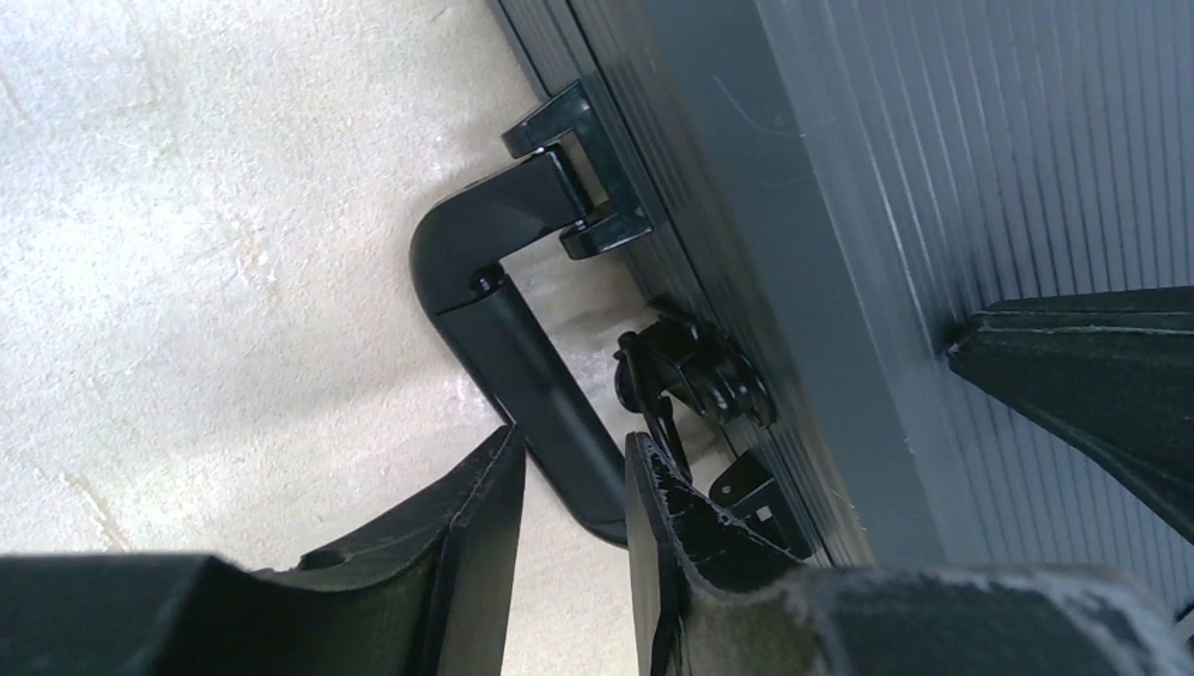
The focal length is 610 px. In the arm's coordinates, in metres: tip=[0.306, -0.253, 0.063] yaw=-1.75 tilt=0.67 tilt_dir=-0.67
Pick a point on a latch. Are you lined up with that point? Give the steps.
Latch: pixel (696, 382)
Going straight down, the gripper lands at: (542, 401)
Error right in the picture: about 0.030 m
Error up in the picture: about 0.014 m
Picture right, in the arm's axes = (cos(yaw), sin(yaw)) = (cos(-1.75), sin(-1.75)) = (-0.178, -0.984)
Picture up, in the arm's axes = (-sin(yaw), cos(yaw)) = (0.984, -0.178)
Move = error right * picture right + error up * picture up = 0.030 * (-0.178, -0.984) + 0.014 * (0.984, -0.178) = (0.008, -0.032) m
Target = tip + move = (0.306, -0.253) + (0.008, -0.032) = (0.314, -0.285) m
Distance to move = sqrt(0.008^2 + (-0.032)^2) = 0.033 m
Lined up (within 0.02 m)? 0.033 >= 0.02, so no
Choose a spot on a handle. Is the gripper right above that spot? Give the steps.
Handle: pixel (470, 247)
Going straight down, the gripper lands at: (542, 401)
Error right in the picture: about -0.019 m
Error up in the picture: about 0.045 m
Picture right, in the arm's axes = (cos(yaw), sin(yaw)) = (cos(-1.75), sin(-1.75)) = (-0.178, -0.984)
Picture up, in the arm's axes = (-sin(yaw), cos(yaw)) = (0.984, -0.178)
Move = error right * picture right + error up * picture up = -0.019 * (-0.178, -0.984) + 0.045 * (0.984, -0.178) = (0.048, 0.011) m
Target = tip + move = (0.306, -0.253) + (0.048, 0.011) = (0.354, -0.242) m
Distance to move = sqrt(0.048^2 + 0.011^2) = 0.049 m
Lined up (within 0.02 m)? 0.049 >= 0.02, so no
